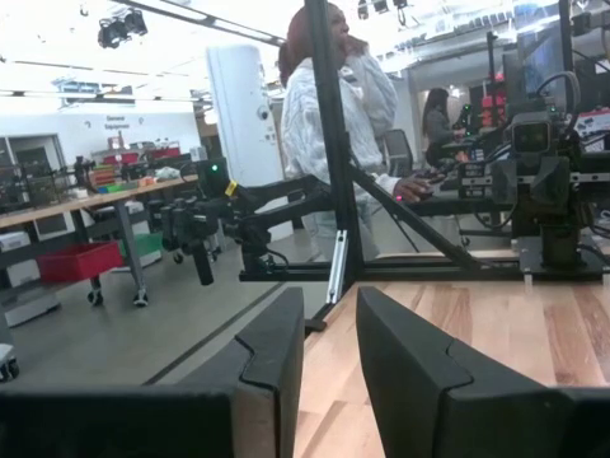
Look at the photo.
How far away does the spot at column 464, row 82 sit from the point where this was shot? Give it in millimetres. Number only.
4970

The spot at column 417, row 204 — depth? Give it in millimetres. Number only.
1263

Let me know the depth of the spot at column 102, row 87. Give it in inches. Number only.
193.9

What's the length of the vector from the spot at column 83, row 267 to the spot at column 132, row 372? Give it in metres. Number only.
0.928

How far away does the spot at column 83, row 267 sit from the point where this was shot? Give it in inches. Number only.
112.4

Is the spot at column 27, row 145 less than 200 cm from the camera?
No.

